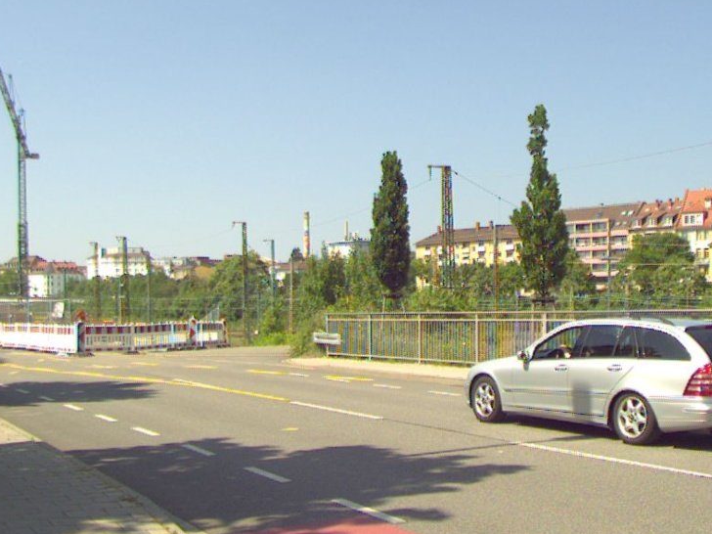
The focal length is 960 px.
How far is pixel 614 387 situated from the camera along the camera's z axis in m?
10.8

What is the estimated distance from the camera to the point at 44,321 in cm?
3675

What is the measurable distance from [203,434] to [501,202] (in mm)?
14751

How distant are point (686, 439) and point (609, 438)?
0.76 metres

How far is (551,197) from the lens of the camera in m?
23.8

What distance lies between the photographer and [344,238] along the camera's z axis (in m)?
51.4

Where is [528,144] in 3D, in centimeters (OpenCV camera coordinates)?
(422, -287, 2386)

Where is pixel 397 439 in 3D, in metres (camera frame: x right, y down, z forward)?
(0.44, 1.77, 10.12)

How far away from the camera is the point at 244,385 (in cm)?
1674

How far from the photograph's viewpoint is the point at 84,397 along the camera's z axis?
50.5 feet

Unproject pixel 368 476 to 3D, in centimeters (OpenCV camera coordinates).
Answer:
(10, 171, 808)

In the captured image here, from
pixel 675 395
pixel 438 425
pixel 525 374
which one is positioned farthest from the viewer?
pixel 525 374

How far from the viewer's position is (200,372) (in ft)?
65.0

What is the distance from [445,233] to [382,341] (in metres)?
34.0

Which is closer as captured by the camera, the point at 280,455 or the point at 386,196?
the point at 280,455

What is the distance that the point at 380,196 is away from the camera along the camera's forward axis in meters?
30.1

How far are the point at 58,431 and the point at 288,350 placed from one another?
15812 mm

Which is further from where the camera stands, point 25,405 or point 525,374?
point 25,405

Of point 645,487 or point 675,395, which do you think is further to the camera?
point 675,395

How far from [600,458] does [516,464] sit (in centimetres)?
85

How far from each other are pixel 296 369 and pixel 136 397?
5.89 m

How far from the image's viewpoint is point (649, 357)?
10402 millimetres

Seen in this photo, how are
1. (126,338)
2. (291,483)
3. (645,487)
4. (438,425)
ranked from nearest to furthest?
(645,487), (291,483), (438,425), (126,338)
